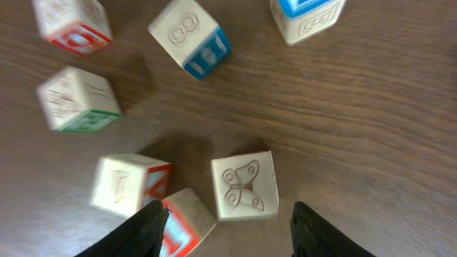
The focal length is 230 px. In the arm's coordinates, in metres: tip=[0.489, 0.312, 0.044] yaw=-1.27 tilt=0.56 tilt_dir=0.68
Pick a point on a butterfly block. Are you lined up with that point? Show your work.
Butterfly block: at (243, 172)
Where the gripper would land: (235, 201)
Gap right in the image ≈ 0.004 m
Gap up in the image ≈ 0.014 m
Image right, in the arm's axes = (cos(yaw), sin(yaw)) = (cos(-1.27), sin(-1.27)) = (0.296, -0.955)
Image up, in the arm's axes = (-sin(yaw), cos(yaw)) = (0.955, 0.296)
Move = gap right × image right + gap up × image up = 0.004 × (0.296, -0.955) + 0.014 × (0.955, 0.296) = (0.015, 0.000) m
Target = tip + move = (0.489, 0.312) + (0.015, 0.000) = (0.504, 0.312) m
Distance to move = √(0.015² + 0.000²) = 0.015 m
Lined up (within 0.02 m)? 0.015 < 0.02, so yes
